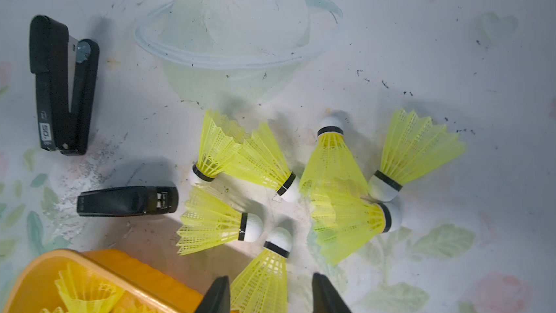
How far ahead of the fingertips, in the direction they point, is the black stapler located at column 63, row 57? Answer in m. 0.22
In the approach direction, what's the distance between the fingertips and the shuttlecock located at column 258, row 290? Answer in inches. 3
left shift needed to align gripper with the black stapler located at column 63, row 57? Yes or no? yes
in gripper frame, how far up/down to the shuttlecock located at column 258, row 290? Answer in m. down: 0.11
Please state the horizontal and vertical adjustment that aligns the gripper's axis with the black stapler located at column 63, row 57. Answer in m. left: 0.24, then up: 0.07
